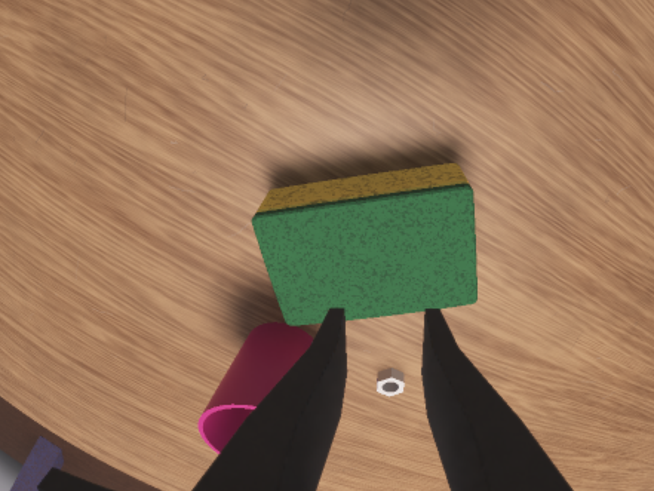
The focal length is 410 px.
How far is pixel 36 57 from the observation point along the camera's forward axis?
0.646 ft

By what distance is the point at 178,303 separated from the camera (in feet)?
0.91

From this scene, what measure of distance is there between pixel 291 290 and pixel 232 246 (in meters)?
0.06

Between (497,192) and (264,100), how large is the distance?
13.6cm

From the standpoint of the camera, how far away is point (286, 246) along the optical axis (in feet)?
0.65

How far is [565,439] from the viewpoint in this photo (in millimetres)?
329

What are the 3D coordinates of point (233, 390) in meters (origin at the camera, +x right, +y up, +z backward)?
(-0.053, -0.080, -0.211)

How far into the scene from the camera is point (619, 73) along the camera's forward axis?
0.539 ft

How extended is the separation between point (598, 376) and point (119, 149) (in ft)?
1.31

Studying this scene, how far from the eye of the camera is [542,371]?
0.912 ft

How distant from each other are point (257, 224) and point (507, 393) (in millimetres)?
243

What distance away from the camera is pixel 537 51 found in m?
0.17

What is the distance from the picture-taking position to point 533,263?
9.04 inches

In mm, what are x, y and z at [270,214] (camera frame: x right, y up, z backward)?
(-27, 15, -192)

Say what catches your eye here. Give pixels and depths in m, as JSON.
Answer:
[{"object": "nut", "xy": [390, 386], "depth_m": 0.290}, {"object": "sponge", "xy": [371, 244], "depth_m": 0.193}]
